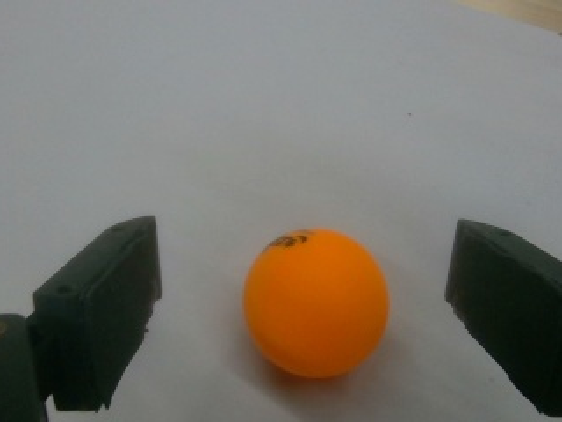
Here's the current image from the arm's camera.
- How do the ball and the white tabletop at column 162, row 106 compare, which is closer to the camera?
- the ball
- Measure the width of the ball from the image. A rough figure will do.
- roughly 39 mm
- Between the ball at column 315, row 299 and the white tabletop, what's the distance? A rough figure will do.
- roughly 134 mm
